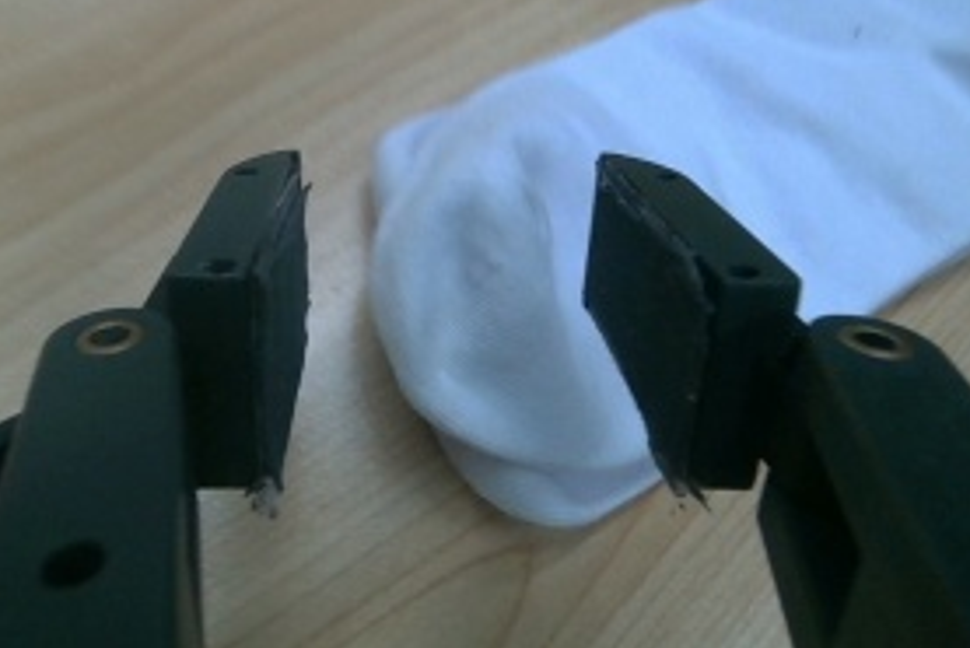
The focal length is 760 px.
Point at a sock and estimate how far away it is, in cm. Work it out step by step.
Pixel: (866, 92)
Endpoints: (675, 9), (874, 307)
Apparent size = √((874 − 675)² + (307 − 9)²) = 358 px
Actual size ≈ 8.4 cm
Distance from the camera = focal length × actual size ÷ apparent size = 760 × 8.4 ÷ 358 = 17.8 cm
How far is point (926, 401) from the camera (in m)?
0.064
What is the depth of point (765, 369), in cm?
7.6
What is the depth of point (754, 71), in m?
0.180
